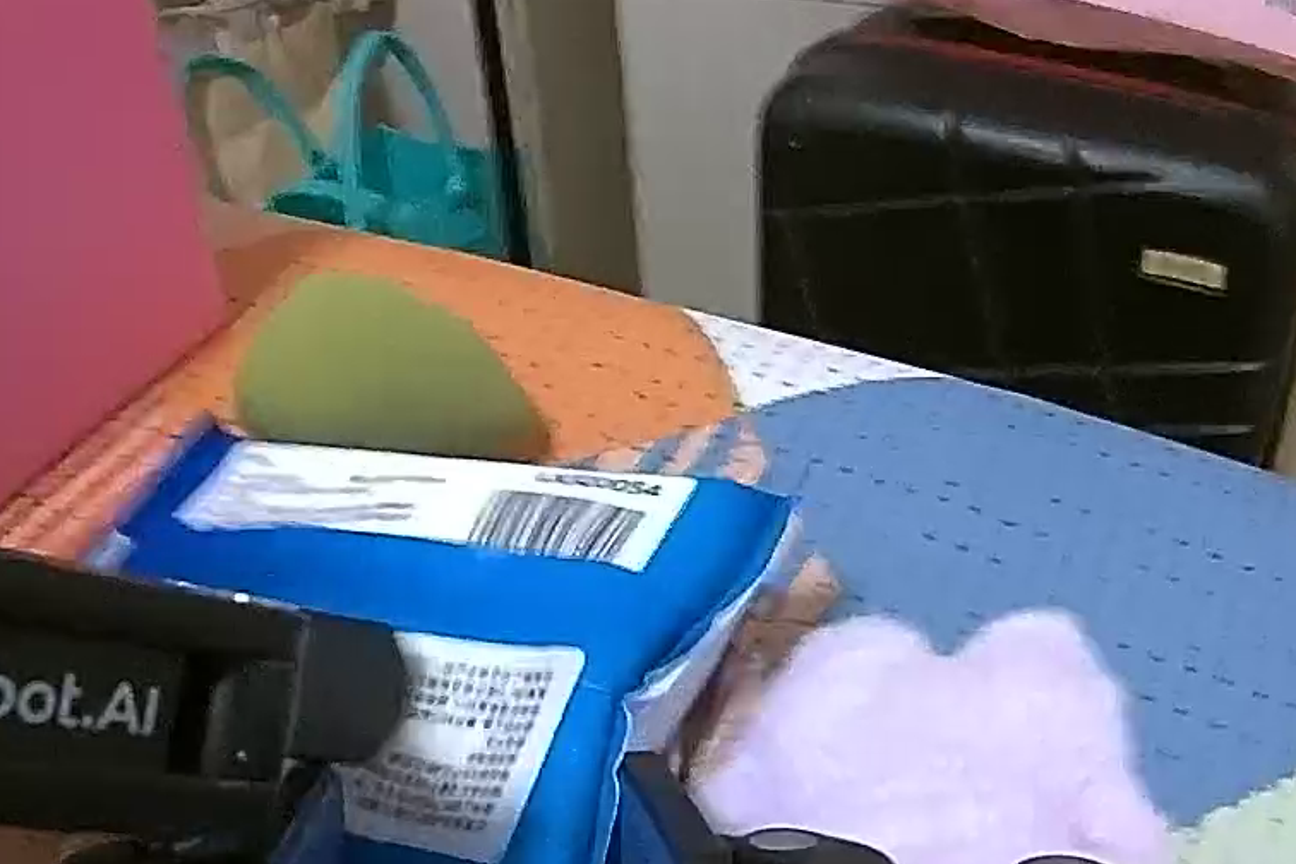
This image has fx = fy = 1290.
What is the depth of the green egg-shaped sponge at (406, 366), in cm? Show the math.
Physical size ≈ 5.2 cm
Endpoints: (244, 353), (512, 375)
Size in the image = √((512 − 244)² + (375 − 353)²) = 269 px
Depth = focal length × physical size / size in the image = 1290 × 5.2 / 269 = 24.9 cm
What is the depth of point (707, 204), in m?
1.05
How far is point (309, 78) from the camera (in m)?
1.15
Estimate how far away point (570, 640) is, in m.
0.15
